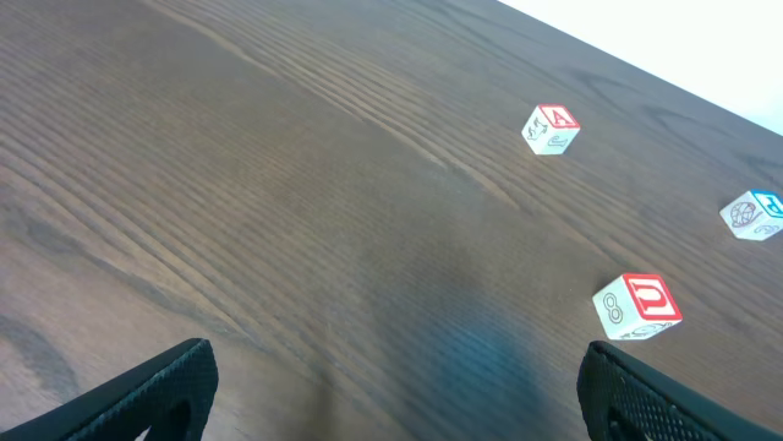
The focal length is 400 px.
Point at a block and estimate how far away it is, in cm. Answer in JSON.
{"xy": [634, 304], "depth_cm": 23.1}
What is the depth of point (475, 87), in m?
0.384
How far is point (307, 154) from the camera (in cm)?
28.0
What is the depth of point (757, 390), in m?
0.247
